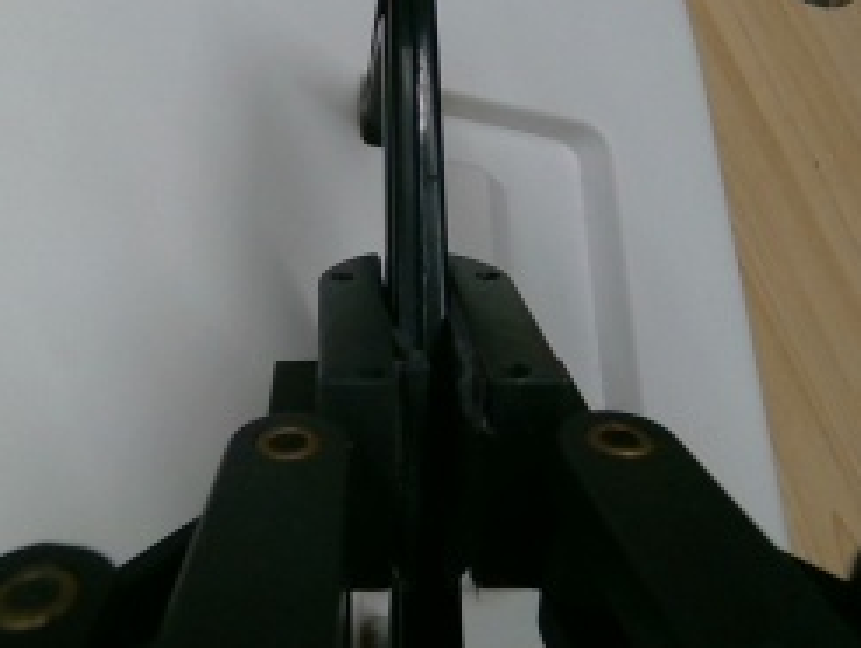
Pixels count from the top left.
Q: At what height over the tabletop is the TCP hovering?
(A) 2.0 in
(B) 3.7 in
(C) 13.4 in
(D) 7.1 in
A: (B) 3.7 in
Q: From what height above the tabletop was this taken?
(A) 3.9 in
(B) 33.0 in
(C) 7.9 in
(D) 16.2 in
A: (C) 7.9 in
